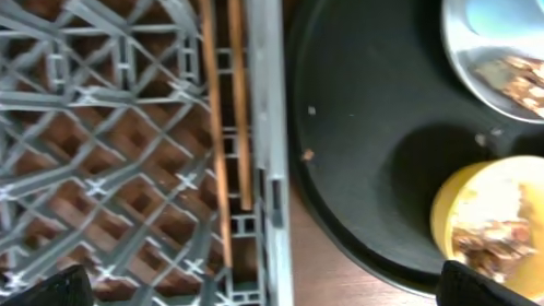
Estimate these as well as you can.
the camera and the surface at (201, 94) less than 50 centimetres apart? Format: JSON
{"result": true}

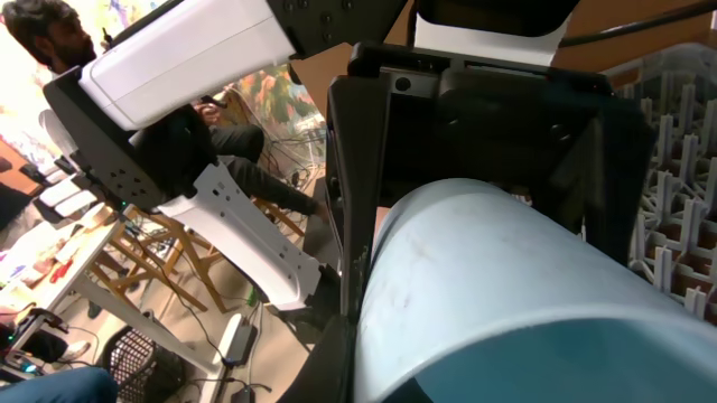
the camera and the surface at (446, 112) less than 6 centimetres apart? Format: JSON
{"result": false}

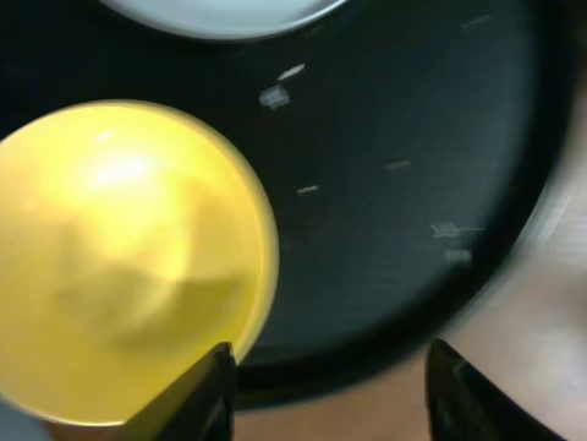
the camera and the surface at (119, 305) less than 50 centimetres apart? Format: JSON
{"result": true}

